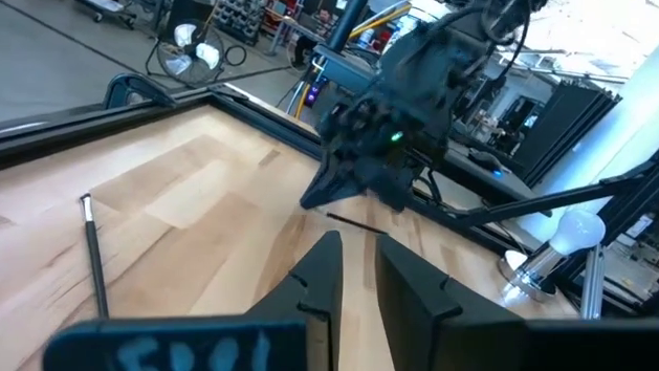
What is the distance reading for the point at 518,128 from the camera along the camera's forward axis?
427.0 cm

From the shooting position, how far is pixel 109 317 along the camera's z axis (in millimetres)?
208

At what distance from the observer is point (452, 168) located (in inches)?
35.97

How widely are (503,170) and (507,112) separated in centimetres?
379.4

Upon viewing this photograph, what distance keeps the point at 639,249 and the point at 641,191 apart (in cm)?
540.1

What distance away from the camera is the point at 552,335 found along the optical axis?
0.036 meters

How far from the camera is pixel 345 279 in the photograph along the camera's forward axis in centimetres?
34.9

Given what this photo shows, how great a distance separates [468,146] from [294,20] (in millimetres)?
3973

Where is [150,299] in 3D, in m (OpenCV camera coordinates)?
(-0.121, 0.077, 0.227)

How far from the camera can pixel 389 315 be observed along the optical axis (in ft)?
0.287

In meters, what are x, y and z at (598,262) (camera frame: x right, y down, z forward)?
(0.464, 0.133, 0.574)

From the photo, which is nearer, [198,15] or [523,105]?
[198,15]

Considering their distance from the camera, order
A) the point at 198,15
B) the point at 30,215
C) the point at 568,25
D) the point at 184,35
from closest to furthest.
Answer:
the point at 30,215, the point at 184,35, the point at 198,15, the point at 568,25

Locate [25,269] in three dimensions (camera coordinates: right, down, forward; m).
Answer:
(-0.185, 0.051, 0.205)

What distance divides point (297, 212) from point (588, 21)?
4.824 metres

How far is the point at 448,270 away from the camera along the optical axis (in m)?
0.476

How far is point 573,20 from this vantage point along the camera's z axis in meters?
3.823

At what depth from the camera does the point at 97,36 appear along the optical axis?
2.870 m

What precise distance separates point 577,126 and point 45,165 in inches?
167.18

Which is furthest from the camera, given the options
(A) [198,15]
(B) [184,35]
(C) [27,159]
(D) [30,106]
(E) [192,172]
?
(A) [198,15]

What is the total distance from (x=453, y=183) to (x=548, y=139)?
133.31 inches

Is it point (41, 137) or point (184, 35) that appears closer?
point (41, 137)

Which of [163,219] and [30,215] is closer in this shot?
[30,215]
